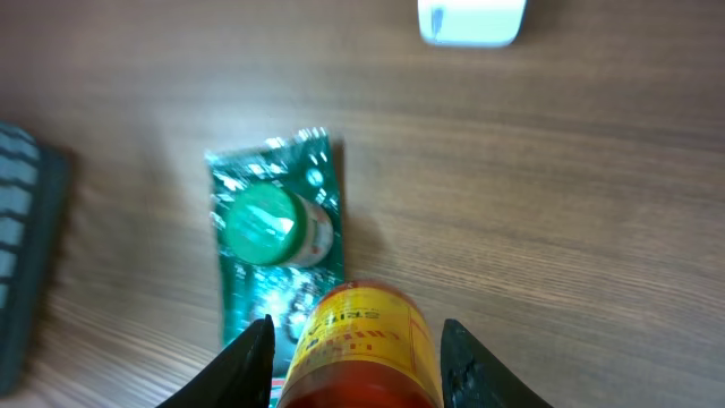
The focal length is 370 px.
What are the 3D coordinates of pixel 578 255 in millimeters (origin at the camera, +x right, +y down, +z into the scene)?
(185, 44, 308)

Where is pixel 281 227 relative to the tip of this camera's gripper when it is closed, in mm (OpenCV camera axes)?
(-59, -16, 188)

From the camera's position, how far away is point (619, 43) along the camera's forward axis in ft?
1.068

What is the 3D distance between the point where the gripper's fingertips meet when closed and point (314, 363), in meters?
0.012

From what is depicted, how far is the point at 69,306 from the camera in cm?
44.3

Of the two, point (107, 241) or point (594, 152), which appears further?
point (107, 241)

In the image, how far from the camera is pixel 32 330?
1.486 ft

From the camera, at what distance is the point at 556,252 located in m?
0.312

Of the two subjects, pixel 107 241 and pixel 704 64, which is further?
pixel 107 241

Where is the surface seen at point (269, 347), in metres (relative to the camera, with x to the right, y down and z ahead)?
(-0.022, 0.035, 0.088)

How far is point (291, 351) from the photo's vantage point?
0.342 m

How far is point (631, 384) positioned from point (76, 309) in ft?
1.888

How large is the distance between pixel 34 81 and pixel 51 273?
0.283 metres

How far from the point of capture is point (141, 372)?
0.403 m

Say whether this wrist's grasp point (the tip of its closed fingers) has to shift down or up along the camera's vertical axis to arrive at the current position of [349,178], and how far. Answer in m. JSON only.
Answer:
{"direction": "up", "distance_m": 0.060}

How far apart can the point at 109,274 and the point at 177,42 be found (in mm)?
299

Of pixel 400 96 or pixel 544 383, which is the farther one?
pixel 400 96

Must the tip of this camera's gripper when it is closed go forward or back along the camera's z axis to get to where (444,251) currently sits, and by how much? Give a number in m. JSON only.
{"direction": "forward", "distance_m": 0.243}

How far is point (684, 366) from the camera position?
0.277 m

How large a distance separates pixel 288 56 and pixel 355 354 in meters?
0.392

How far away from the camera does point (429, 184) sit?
13.80 inches

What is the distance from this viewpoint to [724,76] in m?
0.300

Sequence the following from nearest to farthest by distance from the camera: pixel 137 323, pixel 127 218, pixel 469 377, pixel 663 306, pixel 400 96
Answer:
pixel 469 377 < pixel 663 306 < pixel 400 96 < pixel 137 323 < pixel 127 218

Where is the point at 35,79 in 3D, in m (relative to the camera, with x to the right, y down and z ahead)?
(-0.464, -0.177, 0.523)

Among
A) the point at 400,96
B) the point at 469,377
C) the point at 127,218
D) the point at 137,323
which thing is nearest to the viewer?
the point at 469,377

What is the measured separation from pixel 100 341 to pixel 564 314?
1.614 feet

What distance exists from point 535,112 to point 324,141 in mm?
199
